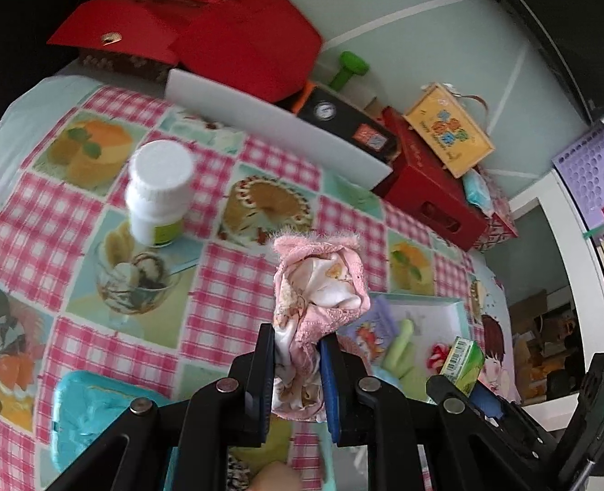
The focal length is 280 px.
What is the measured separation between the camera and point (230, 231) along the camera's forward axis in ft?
0.98

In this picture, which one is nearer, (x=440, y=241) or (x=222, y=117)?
(x=222, y=117)

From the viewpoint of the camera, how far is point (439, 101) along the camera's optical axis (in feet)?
1.71

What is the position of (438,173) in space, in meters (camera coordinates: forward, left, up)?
(0.569, -0.310, 0.166)

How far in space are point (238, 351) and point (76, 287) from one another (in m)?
0.17

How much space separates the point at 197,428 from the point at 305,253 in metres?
0.07

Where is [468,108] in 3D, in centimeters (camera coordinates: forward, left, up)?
(60.2, -45.7, 38.1)

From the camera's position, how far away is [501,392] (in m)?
0.41

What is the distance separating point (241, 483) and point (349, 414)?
18.5 cm

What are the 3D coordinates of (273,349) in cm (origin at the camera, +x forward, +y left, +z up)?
(9.7, 1.1, -3.8)

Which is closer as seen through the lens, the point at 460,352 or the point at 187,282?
the point at 460,352

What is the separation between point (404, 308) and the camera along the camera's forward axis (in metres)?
0.37

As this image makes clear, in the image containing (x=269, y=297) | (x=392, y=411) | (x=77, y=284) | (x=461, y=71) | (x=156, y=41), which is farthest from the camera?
(x=461, y=71)

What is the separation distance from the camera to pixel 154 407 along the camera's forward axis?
63 mm

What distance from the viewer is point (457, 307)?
411 mm

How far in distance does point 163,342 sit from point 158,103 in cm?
31.6

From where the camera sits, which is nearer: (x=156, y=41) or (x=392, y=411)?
(x=392, y=411)

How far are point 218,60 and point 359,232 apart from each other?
1.081 ft

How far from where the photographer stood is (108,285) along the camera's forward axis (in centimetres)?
21.0

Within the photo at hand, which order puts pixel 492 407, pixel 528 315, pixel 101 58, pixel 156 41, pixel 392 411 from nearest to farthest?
pixel 392 411 → pixel 492 407 → pixel 156 41 → pixel 101 58 → pixel 528 315

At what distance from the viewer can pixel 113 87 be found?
298mm

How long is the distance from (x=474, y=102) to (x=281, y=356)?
2.614ft

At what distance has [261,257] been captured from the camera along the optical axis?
302 millimetres
